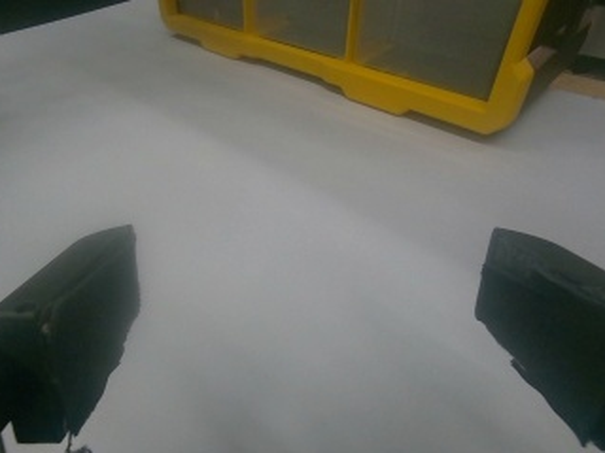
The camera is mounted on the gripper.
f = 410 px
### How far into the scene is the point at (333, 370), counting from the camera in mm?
173

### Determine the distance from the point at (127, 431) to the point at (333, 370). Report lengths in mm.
85

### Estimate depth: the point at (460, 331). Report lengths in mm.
188

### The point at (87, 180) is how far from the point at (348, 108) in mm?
208

